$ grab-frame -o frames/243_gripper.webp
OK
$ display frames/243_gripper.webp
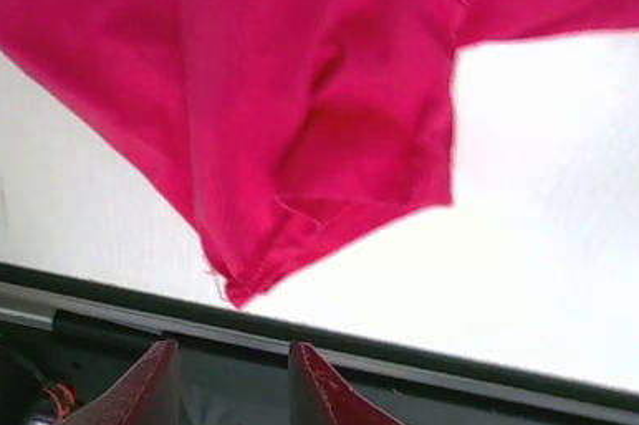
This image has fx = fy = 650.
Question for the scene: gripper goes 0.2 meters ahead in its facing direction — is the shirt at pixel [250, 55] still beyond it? No.
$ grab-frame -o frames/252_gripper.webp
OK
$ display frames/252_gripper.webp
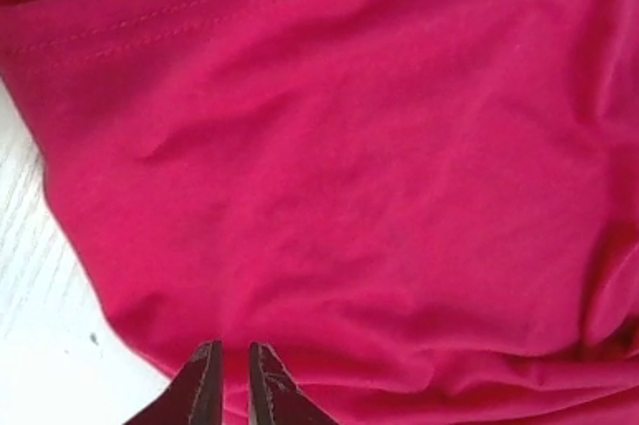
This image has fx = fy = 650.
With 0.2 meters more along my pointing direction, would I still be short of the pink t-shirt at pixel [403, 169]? No.
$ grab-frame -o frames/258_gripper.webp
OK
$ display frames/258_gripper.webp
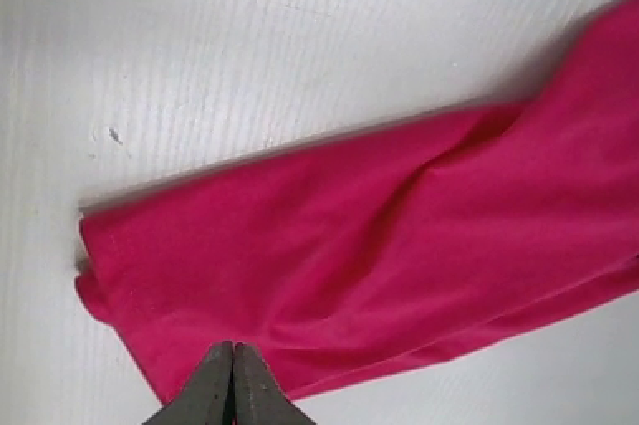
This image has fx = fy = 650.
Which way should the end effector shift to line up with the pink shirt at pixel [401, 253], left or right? Right, I think.
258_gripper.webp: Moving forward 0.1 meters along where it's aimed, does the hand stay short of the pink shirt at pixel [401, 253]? Yes.
